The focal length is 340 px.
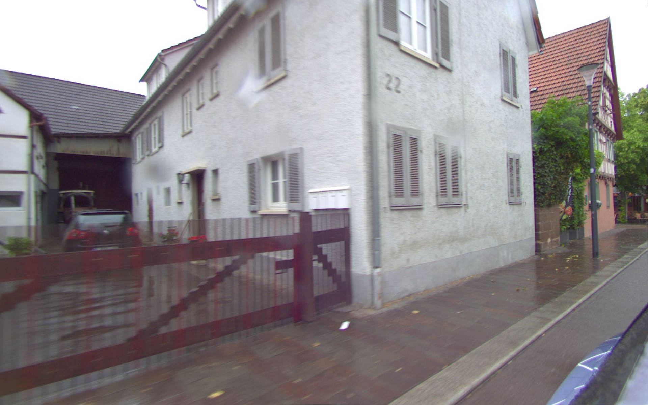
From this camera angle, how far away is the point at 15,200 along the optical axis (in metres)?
13.3

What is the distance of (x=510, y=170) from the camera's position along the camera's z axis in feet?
26.9

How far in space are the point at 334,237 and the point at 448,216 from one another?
2627 mm

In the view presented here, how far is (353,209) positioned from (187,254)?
20.6 ft

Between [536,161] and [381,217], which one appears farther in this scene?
[536,161]

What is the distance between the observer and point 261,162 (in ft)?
23.3

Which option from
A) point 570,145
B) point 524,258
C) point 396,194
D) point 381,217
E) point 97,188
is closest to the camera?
point 381,217

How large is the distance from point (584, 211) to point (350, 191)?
14165mm

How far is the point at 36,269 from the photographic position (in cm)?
840

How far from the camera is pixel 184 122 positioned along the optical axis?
438 inches

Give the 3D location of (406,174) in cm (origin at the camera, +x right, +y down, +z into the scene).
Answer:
(139, -38, 535)

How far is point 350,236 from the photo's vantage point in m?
4.91

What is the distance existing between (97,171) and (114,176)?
89 centimetres

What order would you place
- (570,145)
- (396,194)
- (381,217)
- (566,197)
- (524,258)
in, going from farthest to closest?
1. (566,197)
2. (570,145)
3. (524,258)
4. (396,194)
5. (381,217)

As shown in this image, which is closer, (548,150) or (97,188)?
(548,150)

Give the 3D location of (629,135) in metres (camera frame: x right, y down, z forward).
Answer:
(22.49, -4.38, 24.30)

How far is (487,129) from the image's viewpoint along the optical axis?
7.43m

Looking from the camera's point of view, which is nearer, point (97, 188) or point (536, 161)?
point (536, 161)

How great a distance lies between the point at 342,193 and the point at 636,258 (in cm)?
864

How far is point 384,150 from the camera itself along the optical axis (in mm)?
5018

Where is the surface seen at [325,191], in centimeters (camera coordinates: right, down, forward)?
(9, -11, 531)

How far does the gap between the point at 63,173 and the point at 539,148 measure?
22.6 m

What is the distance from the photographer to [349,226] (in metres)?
4.87
